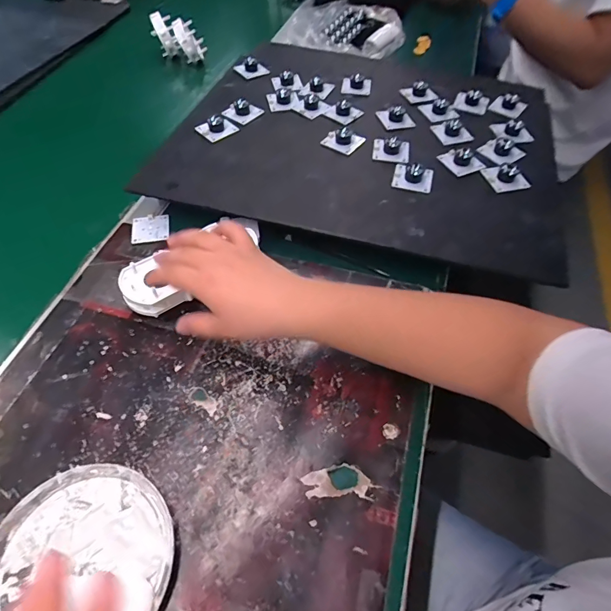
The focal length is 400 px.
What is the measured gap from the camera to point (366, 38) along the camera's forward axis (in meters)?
0.773

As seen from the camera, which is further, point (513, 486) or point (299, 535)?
point (513, 486)

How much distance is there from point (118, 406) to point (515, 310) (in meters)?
0.344

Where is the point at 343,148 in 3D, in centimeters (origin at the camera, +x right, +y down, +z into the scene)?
(4.8, -20.1, 51.4)

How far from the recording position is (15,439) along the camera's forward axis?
0.337 m

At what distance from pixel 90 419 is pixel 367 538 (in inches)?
9.80

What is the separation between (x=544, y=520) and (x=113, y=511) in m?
0.822

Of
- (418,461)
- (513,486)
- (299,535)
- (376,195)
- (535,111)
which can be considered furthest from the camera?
(513,486)

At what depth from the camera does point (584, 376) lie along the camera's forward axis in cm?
25.5

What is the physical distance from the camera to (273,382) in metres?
0.367

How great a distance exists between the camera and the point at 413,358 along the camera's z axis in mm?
326

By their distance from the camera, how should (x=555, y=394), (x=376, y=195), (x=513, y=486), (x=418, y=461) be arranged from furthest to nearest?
(x=513, y=486) → (x=376, y=195) → (x=418, y=461) → (x=555, y=394)

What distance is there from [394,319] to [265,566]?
0.673ft

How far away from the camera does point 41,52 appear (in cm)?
73.4

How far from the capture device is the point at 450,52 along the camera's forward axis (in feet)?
2.512

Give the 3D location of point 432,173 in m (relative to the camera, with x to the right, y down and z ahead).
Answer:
(0.153, -0.159, 0.484)

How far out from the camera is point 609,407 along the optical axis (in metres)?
0.239

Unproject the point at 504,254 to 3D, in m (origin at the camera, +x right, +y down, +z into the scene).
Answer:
(0.204, -0.052, 0.412)

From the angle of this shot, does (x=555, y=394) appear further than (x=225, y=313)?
No

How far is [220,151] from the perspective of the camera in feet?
1.661

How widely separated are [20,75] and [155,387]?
0.677 m

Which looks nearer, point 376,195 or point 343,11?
point 376,195

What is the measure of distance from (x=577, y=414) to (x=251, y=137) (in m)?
0.460
